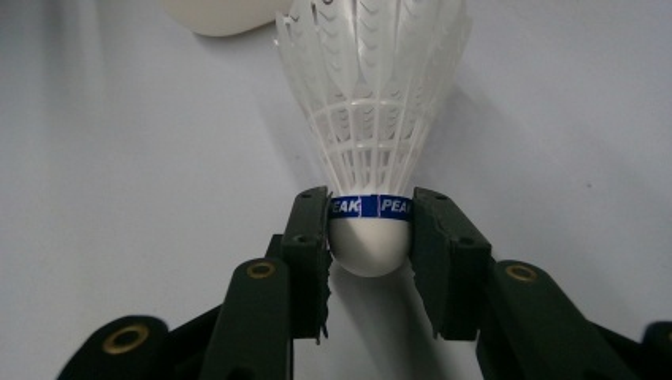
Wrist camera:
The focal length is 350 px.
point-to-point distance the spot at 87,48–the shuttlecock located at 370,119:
0.191 metres.
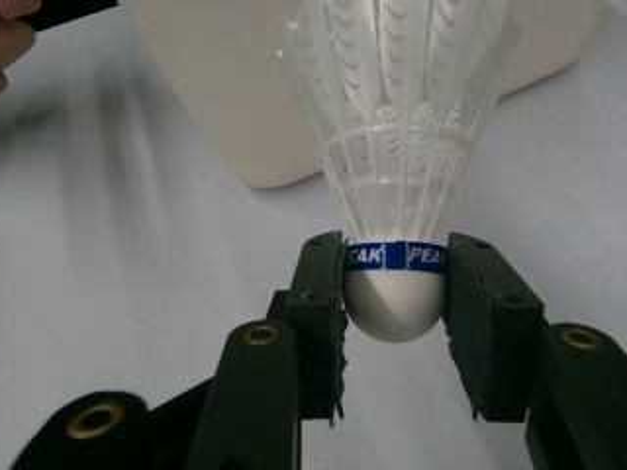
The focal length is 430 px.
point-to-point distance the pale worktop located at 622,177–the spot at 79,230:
0.310 metres.
